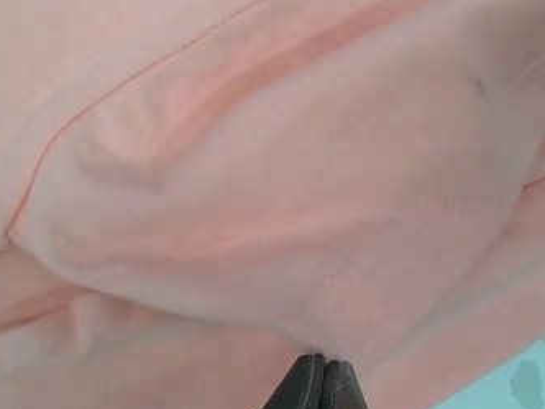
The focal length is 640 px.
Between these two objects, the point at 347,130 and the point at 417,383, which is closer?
the point at 347,130

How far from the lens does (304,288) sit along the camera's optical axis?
182mm

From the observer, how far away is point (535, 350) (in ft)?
0.721

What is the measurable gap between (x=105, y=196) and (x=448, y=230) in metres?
0.098

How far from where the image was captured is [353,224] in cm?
18.3

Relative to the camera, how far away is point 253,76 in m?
0.183

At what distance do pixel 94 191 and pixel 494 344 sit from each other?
139 mm

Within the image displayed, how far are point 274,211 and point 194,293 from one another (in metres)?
0.032

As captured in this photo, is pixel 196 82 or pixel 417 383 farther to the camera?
pixel 417 383

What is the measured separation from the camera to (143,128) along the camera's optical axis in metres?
0.175

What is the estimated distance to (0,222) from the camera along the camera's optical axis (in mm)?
176

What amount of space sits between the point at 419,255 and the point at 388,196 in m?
0.022

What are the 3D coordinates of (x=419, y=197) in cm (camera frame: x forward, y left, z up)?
(18.6, -4.3, 0.2)

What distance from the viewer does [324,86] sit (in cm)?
17.7

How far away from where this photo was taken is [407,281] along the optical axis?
19.0 cm

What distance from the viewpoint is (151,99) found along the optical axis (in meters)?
0.176

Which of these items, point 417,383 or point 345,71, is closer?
point 345,71

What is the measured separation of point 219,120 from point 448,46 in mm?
68

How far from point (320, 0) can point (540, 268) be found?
4.52 inches

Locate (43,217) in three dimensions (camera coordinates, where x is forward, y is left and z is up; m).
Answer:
(0.172, 0.058, -0.004)

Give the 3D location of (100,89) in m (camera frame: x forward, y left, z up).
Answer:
(0.176, 0.043, 0.029)
